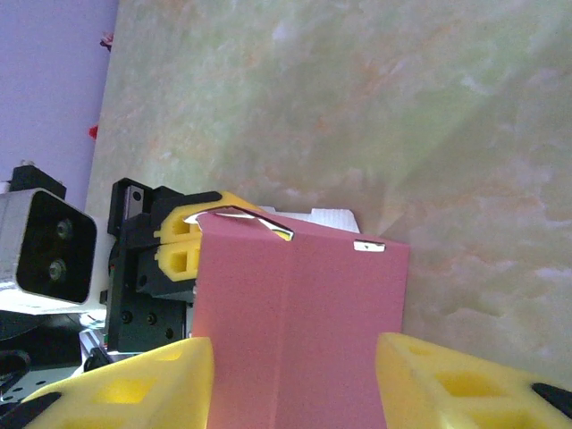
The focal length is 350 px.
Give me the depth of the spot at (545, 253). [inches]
6.4in
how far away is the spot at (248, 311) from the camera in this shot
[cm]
10.7cm
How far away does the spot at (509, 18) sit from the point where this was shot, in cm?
18.3cm
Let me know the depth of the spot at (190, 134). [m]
0.404m
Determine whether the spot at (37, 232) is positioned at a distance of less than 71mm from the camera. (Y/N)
N
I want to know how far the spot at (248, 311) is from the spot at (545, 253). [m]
0.146m
